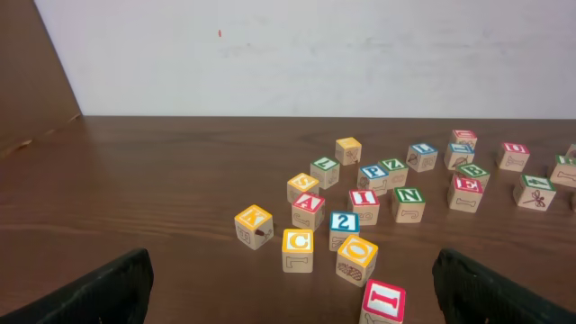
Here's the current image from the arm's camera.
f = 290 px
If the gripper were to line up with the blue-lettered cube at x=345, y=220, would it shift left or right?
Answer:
right
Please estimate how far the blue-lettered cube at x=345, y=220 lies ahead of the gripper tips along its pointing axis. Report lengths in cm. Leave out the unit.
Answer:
17.5
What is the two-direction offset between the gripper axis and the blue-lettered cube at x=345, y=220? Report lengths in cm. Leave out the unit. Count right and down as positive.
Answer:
[5.7, 11.5]
